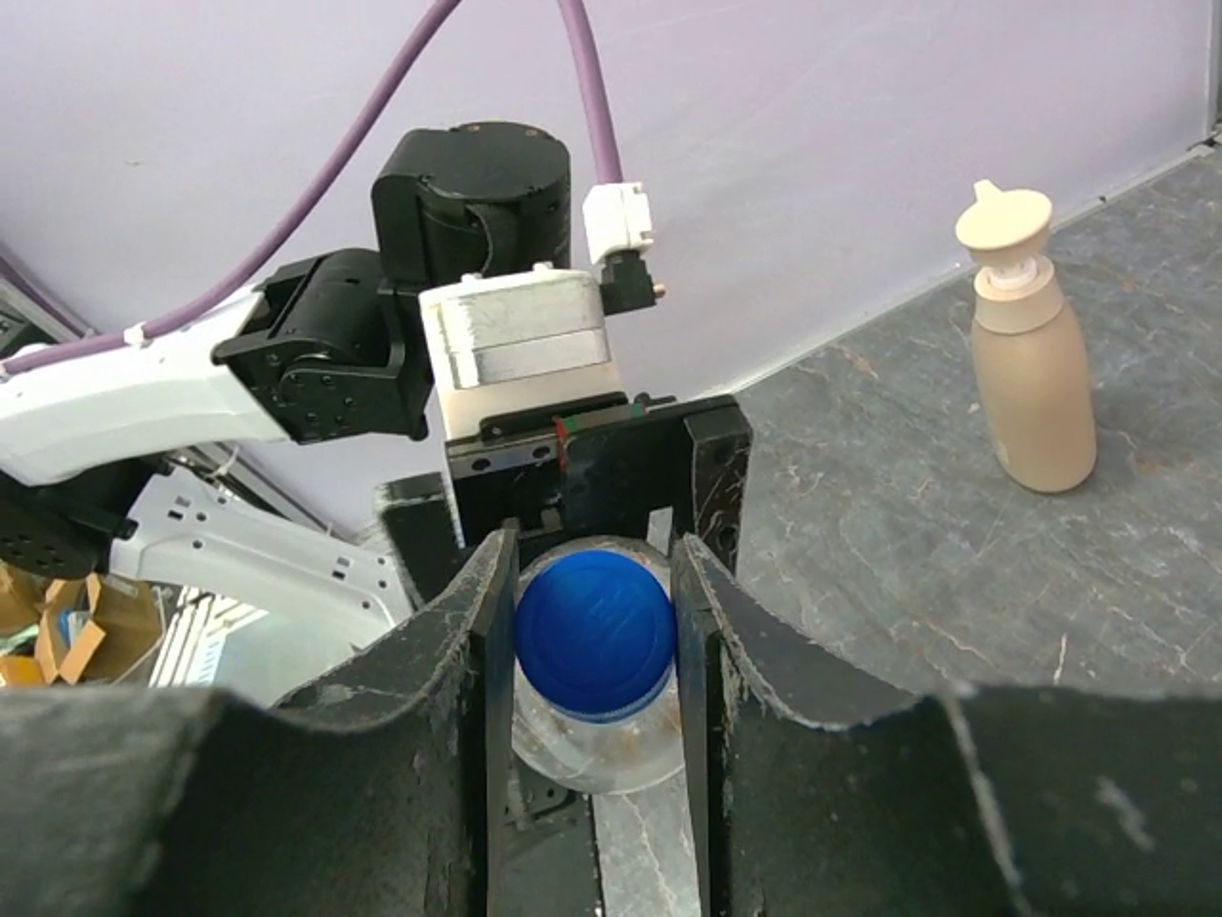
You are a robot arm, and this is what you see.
### If I'm looking into the lens and want the cap near <596, 635> moved next to the beige pump-top soap bottle near <1028, 352>, do I move it to my left or right?
left

### If someone meant to list the beige pump-top soap bottle near <1028, 352> and the cap near <596, 635> from left to right but mistakenly went right to left, which would they name first, the cap near <596, 635> or the beige pump-top soap bottle near <1028, 352>?
the beige pump-top soap bottle

### Would an on-camera flash light the cap near <596, 635> less strongly than the beige pump-top soap bottle near <1028, 352>?
no

### At the same distance, could all of the beige pump-top soap bottle near <1028, 352> be captured in a frame sized to just contain the cap near <596, 635>?
no

### Were the photo printed and hung upside down on a wall, which of the cap near <596, 635> or the beige pump-top soap bottle near <1028, 352> would be seen nearer the ceiling?
the cap

